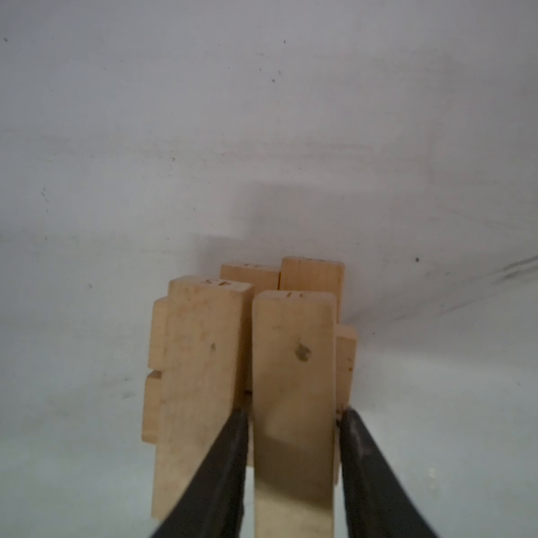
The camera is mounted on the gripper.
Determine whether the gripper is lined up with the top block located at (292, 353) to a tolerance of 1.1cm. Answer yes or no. No.
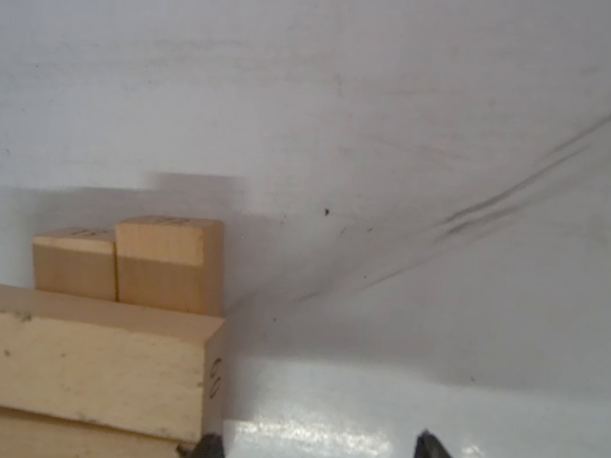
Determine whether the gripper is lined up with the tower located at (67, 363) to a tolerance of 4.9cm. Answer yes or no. No.
